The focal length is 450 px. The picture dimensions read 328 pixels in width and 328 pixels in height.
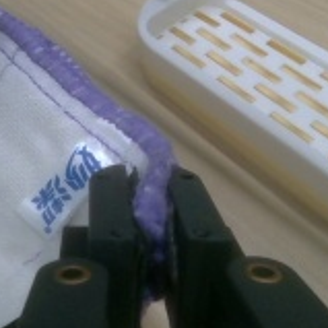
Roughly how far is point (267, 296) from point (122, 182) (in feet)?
0.123

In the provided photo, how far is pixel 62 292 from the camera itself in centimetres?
6.2

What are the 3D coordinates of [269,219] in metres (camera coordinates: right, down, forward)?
(0.043, 0.023, 0.194)

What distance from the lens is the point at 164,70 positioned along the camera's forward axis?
0.720 ft

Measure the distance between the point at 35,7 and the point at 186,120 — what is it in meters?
0.131

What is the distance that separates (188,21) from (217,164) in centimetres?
8.5

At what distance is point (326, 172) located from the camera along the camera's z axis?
0.177 metres

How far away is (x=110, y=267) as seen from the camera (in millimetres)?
74

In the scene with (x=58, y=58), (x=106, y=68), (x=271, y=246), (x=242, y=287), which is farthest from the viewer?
(x=106, y=68)

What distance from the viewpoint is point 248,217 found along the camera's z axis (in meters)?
0.194

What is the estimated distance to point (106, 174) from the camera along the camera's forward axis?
0.306 ft

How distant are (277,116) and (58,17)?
146mm

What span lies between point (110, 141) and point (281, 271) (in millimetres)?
45

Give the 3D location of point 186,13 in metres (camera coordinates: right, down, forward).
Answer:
(0.011, -0.081, 0.245)

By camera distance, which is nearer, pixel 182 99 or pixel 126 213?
pixel 126 213

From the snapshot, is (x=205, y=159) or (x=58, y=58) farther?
(x=205, y=159)

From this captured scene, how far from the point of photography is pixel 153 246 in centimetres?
8.5

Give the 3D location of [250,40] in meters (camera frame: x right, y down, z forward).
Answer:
(0.043, -0.063, 0.237)

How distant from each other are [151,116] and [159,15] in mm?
53

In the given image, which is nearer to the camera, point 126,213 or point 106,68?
point 126,213

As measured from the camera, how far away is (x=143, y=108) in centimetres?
22.8

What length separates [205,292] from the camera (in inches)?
3.01

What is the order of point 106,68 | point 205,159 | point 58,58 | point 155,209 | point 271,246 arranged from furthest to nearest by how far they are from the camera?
point 106,68 → point 205,159 → point 271,246 → point 58,58 → point 155,209
